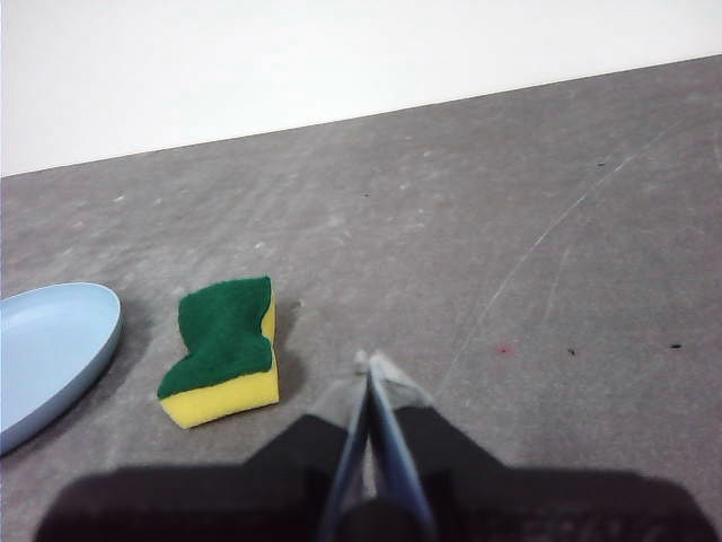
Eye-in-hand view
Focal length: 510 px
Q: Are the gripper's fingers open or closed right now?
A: They look closed
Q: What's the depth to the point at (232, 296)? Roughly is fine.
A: 35 cm
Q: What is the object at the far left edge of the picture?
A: A light blue plate or shallow dish
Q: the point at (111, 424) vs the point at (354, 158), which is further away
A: the point at (354, 158)
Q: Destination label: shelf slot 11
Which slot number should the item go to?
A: Slot 11
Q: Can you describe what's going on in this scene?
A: A robot gripper is positioned over a worn grey surface with scratches and a few small marks. In front of it to the left sit a green and yellow sponge and part of a light blue dish. A plain white area fills the background.
